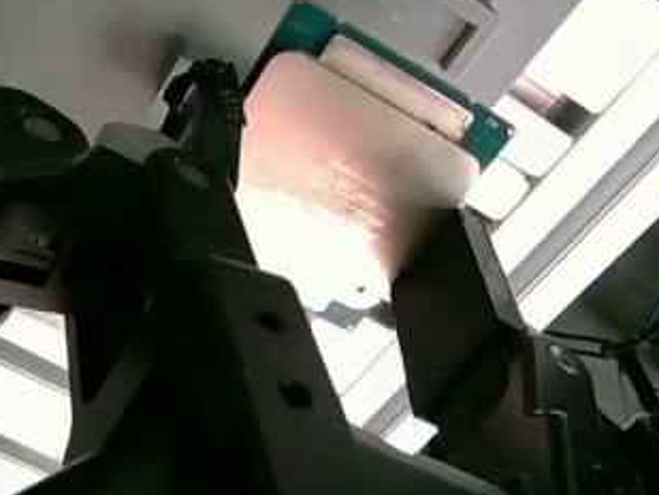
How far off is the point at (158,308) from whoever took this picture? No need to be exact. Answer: 0.09 m
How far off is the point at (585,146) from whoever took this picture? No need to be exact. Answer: 0.23 m
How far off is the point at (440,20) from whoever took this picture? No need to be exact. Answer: 0.19 m
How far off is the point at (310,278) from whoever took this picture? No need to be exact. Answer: 0.16 m
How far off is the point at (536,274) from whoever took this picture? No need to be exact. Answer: 0.26 m
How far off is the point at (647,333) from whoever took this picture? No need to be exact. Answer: 1.20 m
